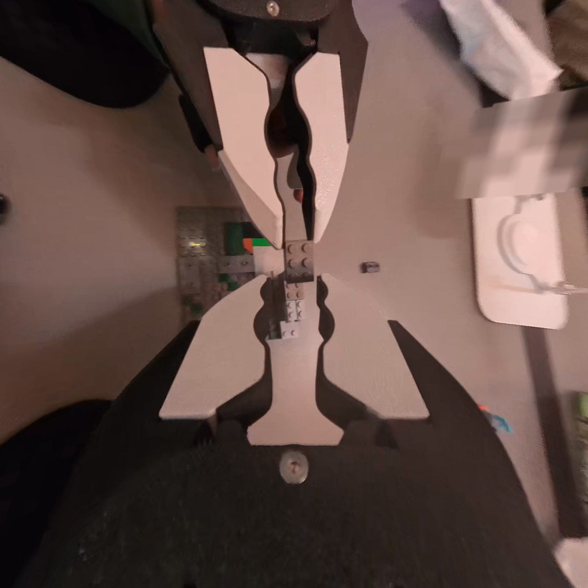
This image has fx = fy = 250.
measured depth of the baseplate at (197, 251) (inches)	8.7
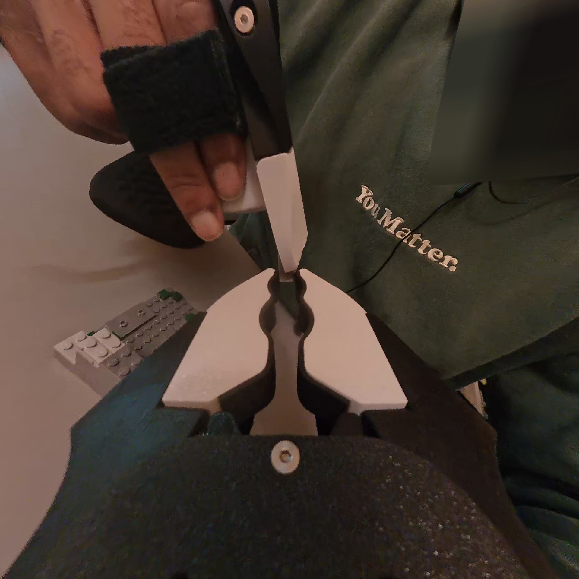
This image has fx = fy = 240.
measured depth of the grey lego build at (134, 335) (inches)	7.6
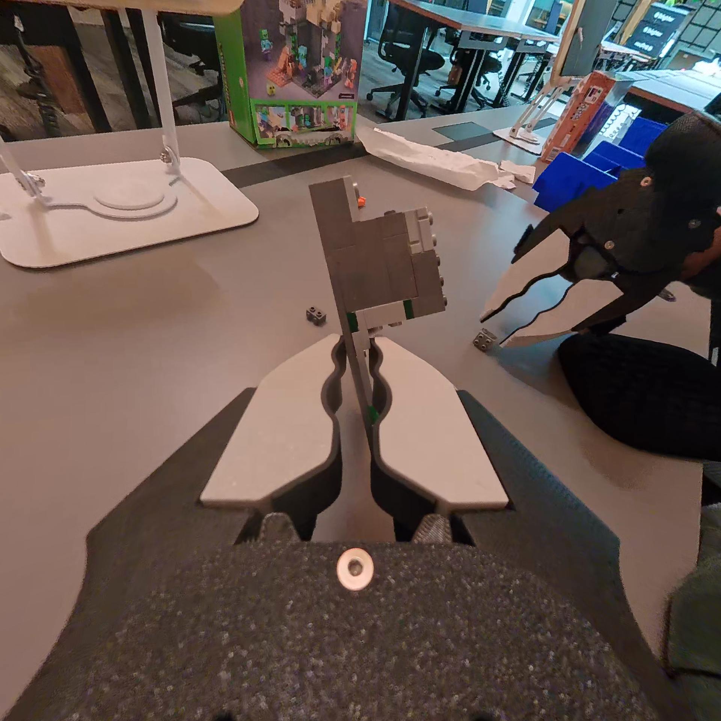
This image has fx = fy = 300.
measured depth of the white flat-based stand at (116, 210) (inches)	12.0
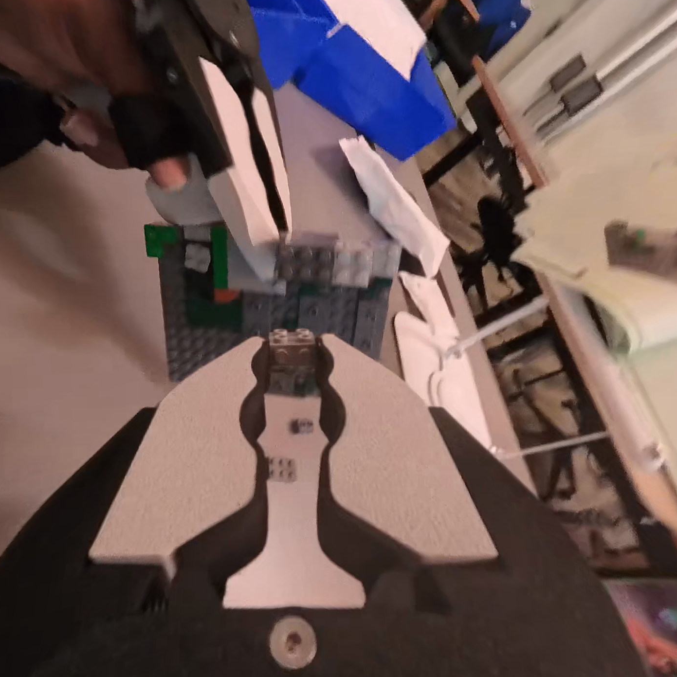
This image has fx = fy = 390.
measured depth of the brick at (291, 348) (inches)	5.2
